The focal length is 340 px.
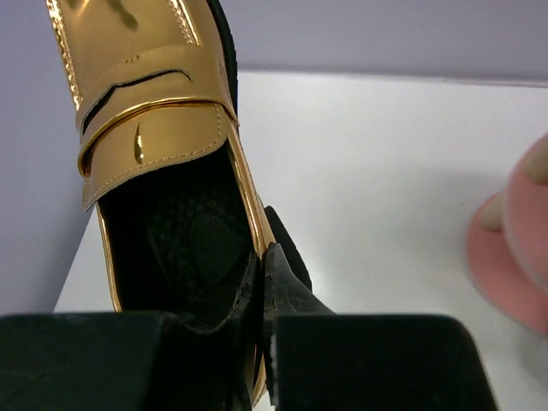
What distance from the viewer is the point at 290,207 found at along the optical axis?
54.2 cm

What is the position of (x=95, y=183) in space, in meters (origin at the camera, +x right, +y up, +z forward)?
(-0.069, 0.009, 0.128)

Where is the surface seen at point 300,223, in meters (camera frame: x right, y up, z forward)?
(0.039, -0.025, 0.529)

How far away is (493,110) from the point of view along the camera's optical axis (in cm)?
49.2

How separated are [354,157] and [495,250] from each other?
0.231 meters

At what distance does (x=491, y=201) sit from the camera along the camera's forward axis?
1.384ft

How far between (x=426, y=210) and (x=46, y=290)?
700mm

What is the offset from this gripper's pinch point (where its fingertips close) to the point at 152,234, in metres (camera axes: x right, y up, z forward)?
(-0.057, 0.006, 0.022)

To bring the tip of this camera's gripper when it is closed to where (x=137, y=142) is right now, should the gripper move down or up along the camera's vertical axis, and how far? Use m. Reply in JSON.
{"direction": "up", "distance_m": 0.044}

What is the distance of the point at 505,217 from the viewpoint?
27.8 cm

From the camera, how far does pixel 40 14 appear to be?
57.0 cm

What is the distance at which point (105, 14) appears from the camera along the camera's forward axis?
15.5cm

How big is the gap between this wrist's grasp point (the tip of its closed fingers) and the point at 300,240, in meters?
0.376

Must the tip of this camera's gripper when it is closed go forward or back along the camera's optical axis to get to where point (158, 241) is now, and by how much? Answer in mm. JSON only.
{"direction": "forward", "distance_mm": 22}

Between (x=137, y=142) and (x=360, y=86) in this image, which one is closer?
(x=137, y=142)

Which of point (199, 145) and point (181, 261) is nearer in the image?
point (199, 145)

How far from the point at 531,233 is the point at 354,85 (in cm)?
39.1

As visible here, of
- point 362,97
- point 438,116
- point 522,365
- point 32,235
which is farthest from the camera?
point 32,235

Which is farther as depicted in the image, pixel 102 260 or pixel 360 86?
pixel 102 260

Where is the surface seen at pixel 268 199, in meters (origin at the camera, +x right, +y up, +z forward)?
(-0.012, 0.014, 0.558)

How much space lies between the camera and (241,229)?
0.168 metres

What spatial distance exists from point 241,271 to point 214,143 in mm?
50

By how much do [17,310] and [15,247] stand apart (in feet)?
0.390

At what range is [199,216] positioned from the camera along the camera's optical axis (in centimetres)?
17.4

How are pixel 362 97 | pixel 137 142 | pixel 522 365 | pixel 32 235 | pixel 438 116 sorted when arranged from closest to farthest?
pixel 137 142
pixel 522 365
pixel 438 116
pixel 362 97
pixel 32 235

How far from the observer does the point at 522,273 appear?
0.399m

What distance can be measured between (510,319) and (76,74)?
1.601 ft
